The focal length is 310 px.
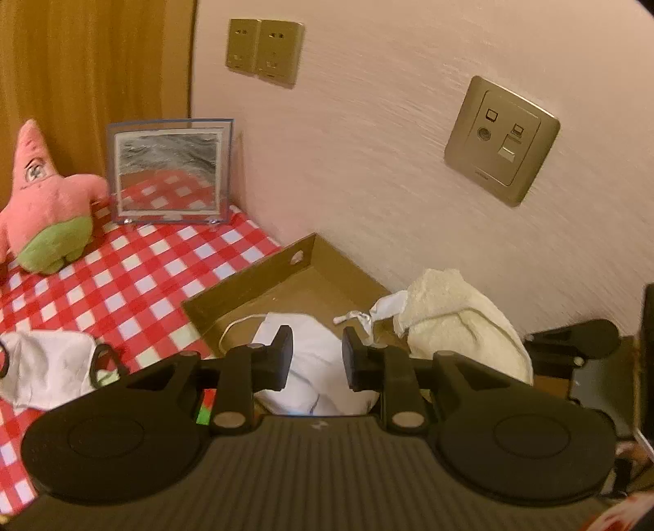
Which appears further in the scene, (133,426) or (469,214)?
(469,214)

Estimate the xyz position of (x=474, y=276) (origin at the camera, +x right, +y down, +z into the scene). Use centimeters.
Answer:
(16.0, 1.8, 28.7)

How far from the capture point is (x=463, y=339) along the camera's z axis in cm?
20.9

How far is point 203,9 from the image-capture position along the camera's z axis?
0.389 meters

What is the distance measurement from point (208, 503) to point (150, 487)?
1.1cm

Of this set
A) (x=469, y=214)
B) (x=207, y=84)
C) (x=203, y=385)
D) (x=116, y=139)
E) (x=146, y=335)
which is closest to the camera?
(x=203, y=385)

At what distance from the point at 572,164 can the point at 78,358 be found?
1.760 ft

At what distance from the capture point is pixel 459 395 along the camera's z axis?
0.064 meters

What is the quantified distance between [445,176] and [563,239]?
128 mm

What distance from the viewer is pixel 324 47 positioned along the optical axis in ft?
0.943

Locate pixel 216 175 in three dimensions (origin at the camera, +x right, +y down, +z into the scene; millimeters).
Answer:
(-166, -133, 457)

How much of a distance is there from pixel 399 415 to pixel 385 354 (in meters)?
0.034

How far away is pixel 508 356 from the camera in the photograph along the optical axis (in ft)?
0.589

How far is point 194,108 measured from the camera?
54.0cm

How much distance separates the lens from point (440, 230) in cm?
29.6

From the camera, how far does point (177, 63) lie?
1.494 ft

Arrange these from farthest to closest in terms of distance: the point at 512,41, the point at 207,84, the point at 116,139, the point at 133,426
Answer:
the point at 207,84 > the point at 116,139 > the point at 512,41 > the point at 133,426

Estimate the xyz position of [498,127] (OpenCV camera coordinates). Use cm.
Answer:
(14.8, -10.9, 20.4)

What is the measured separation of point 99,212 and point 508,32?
657 millimetres

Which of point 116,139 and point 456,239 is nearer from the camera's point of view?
point 456,239

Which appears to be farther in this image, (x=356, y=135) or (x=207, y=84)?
(x=207, y=84)

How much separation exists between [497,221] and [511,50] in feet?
0.511

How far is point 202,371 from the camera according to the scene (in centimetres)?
8.5
